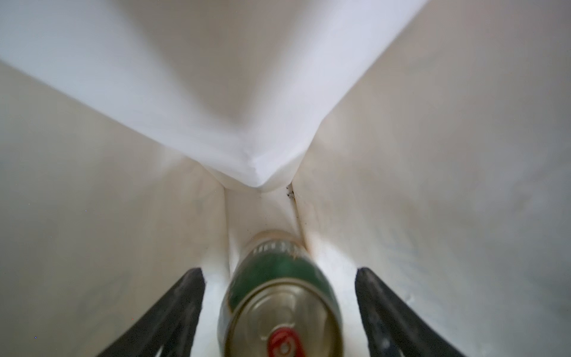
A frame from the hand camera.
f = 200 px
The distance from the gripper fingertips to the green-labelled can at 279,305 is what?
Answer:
Approximately 11 mm.
